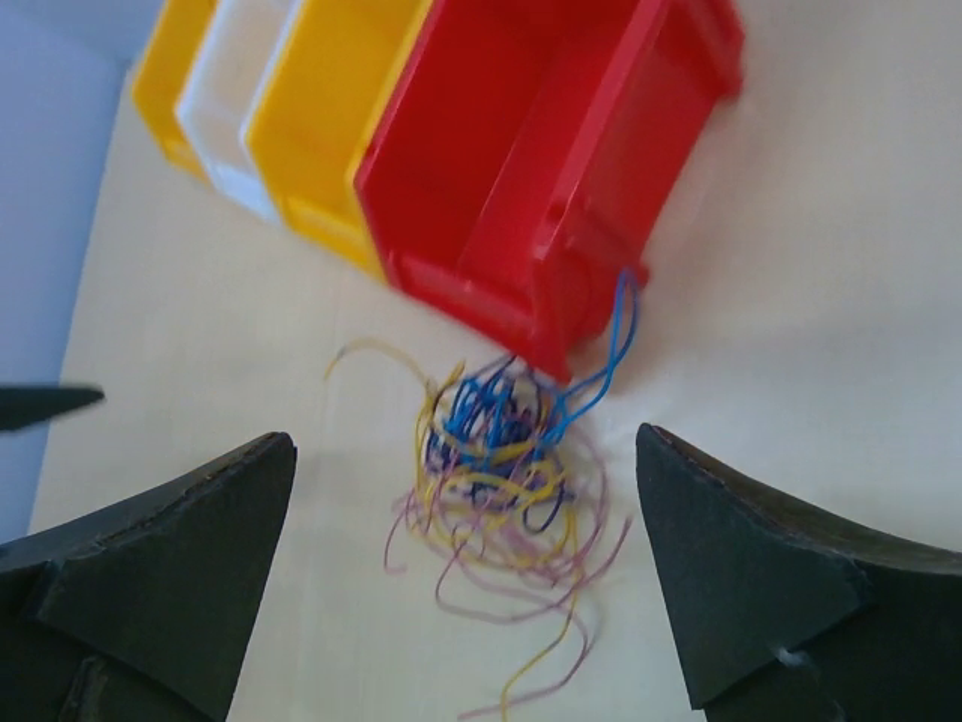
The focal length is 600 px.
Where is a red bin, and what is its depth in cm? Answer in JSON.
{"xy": [543, 121], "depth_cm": 31.7}
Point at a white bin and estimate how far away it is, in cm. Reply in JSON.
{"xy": [245, 36], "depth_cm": 42.9}
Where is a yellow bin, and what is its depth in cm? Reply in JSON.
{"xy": [346, 53], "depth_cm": 36.4}
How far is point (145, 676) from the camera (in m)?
0.084
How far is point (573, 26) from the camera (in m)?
0.294
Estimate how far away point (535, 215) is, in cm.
30.7
